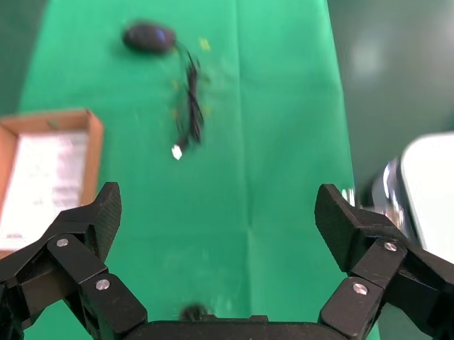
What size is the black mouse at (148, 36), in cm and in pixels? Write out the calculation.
Actual size ≈ 9.4 cm
Endpoints: (124, 34), (175, 40)
Size in the image = √((175 − 124)² + (40 − 34)²) = 51 px
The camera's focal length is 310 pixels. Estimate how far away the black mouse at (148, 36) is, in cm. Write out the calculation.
Depth = focal length × actual size ÷ size in the image = 310 × 9.4 ÷ 51 = 57.1 cm
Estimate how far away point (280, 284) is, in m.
0.392
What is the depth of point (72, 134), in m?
0.530
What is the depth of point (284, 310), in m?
0.381
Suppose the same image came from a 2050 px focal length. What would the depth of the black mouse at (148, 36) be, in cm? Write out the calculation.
Depth = focal length × actual size ÷ size in the image = 2050 × 9.4 ÷ 51 = 377.8 cm
